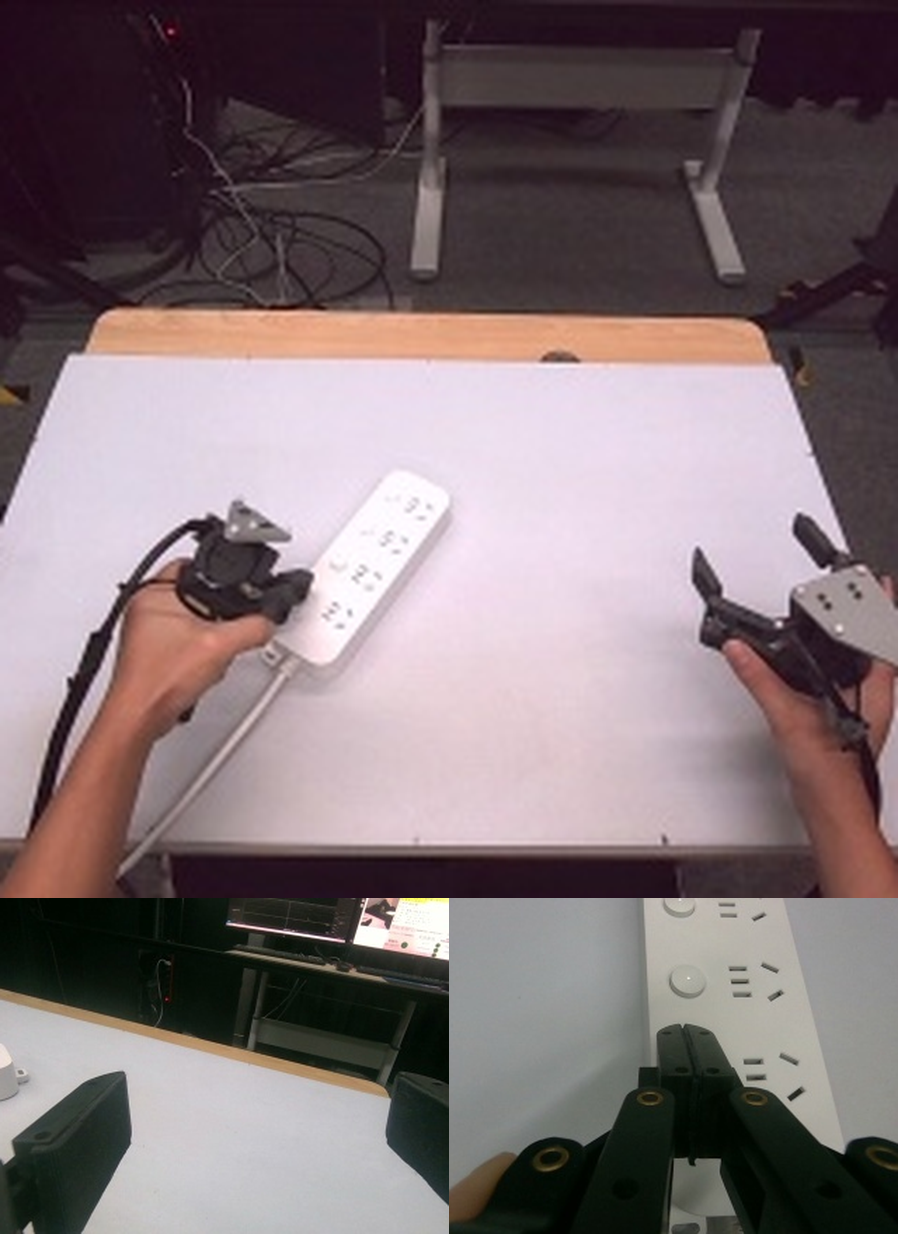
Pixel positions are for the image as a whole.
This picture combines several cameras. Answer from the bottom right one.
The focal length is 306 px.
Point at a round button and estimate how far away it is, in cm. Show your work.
Location: (686, 981)
Edge pixels: (668, 982), (706, 982)
Apparent size = 706 − 668 = 38 px
True size ≈ 1.6 cm
Distance = focal length × true size ÷ apparent size = 306 × 1.6 ÷ 38 = 12.9 cm
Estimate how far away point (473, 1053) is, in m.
0.144
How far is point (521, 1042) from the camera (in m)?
0.148
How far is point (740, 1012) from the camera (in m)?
0.127
